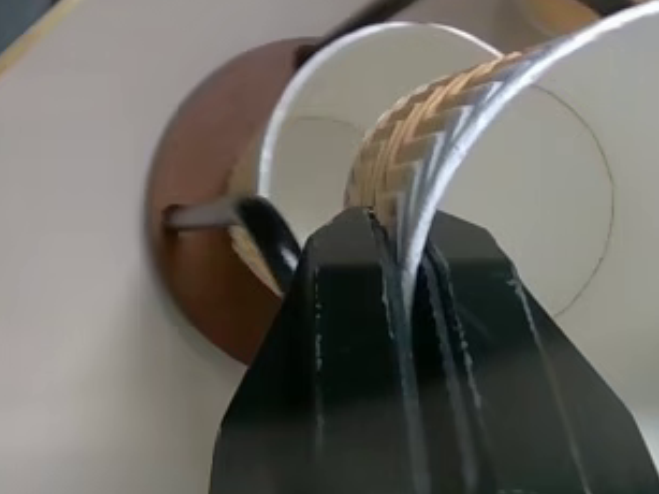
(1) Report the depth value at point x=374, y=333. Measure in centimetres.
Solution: 7 centimetres
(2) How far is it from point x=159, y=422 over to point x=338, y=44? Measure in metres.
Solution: 0.12 metres
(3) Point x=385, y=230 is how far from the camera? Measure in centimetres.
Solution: 8 centimetres
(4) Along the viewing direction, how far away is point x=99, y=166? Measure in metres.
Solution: 0.25 metres
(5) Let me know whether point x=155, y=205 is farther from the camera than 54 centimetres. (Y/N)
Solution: N
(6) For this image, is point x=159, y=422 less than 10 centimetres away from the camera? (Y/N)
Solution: N
